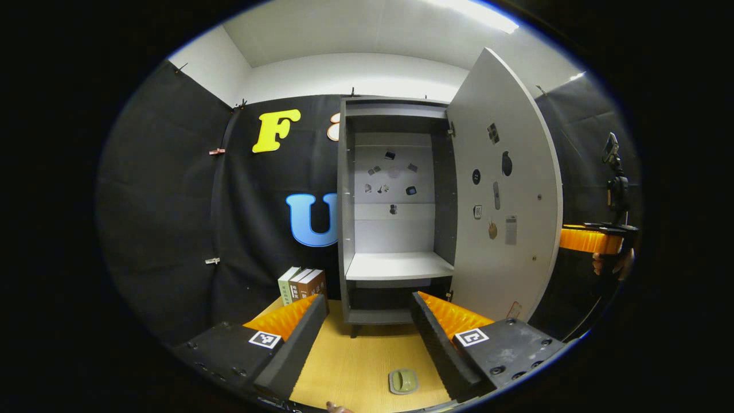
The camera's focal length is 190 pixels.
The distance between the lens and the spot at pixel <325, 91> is 97.5 cm.
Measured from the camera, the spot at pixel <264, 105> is 90.0 cm away.
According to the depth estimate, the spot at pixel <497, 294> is 27.4 cm from the camera.
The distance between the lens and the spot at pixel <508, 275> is 25.5 cm.
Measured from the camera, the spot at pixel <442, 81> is 104.9 cm away.
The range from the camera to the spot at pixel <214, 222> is 82.7 cm.
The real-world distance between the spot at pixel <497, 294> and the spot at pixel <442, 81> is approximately 163.1 cm.
